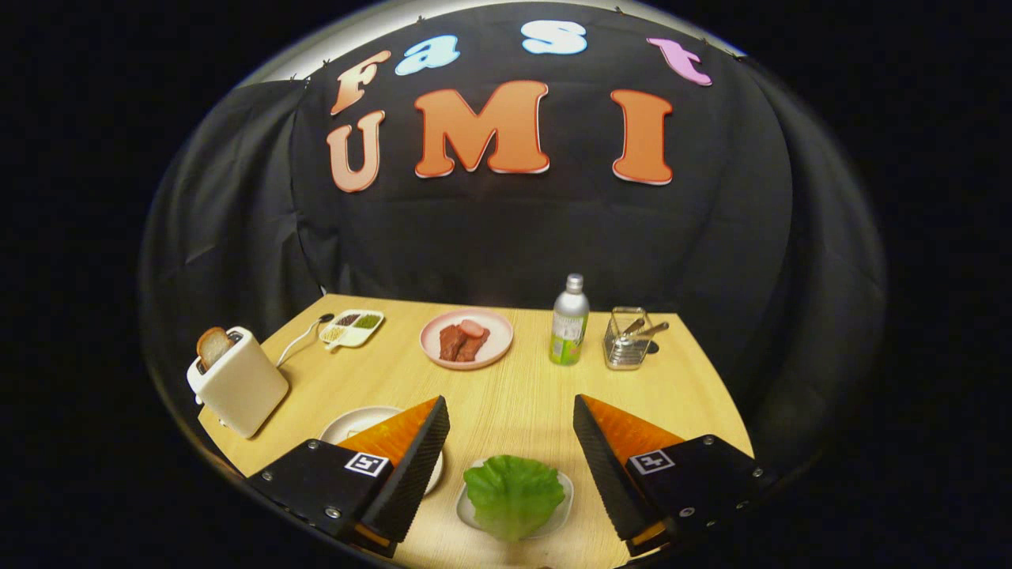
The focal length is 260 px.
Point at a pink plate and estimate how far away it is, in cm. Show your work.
Pixel: (500, 330)
Endpoints: (419, 339), (511, 339)
Apparent span = 511 - 419 = 92 px
True span: about 20.5 cm
Depth = focal length * true span / apparent span = 260 * 20.5 / 92 = 57.9 cm
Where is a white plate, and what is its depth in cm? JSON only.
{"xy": [360, 417], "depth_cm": 31.7}
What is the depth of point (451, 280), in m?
0.796
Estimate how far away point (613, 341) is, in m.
0.445
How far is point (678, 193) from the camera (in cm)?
49.4
